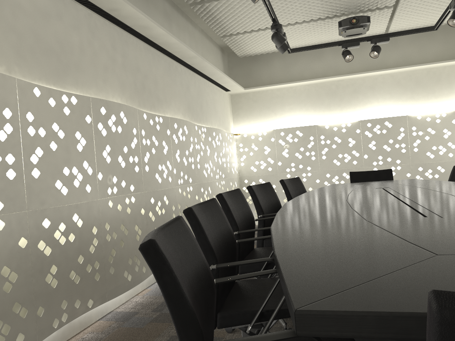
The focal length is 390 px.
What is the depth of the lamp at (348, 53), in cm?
402.1
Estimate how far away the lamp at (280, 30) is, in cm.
335.6
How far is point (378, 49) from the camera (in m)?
3.892
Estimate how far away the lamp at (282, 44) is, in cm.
357.1
